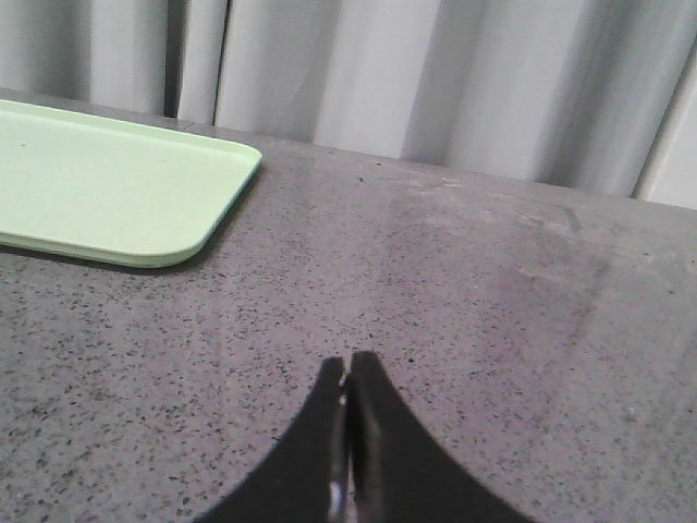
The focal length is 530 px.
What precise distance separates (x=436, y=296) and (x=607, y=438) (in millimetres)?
128

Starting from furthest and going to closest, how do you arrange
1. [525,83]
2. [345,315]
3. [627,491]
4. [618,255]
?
[525,83] → [618,255] → [345,315] → [627,491]

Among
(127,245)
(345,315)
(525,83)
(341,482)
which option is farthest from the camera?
(525,83)

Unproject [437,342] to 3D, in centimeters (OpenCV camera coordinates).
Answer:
(5.1, 5.2, 29.7)

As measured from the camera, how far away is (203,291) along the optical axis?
30.4 cm

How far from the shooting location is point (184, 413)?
218 millimetres

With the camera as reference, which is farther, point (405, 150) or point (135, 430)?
point (405, 150)

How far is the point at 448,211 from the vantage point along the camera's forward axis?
505mm

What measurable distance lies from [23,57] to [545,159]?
62.6cm

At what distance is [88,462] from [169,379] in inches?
1.96

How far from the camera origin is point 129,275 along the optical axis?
0.31 metres

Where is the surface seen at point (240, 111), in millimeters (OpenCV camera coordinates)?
(-124, -162, 634)

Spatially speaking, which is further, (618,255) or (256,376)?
(618,255)

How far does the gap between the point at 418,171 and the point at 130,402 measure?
1.515ft

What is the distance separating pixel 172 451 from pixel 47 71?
23.45 inches

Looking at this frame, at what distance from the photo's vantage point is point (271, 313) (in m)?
0.30

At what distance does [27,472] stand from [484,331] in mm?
234

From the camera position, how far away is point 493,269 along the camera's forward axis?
402 millimetres

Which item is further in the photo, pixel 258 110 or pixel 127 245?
pixel 258 110

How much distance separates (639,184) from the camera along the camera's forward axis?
0.67 meters

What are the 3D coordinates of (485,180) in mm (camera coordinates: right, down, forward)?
(164, -80, 630)

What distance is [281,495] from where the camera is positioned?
0.216 ft

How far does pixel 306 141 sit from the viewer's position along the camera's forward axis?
2.156 ft
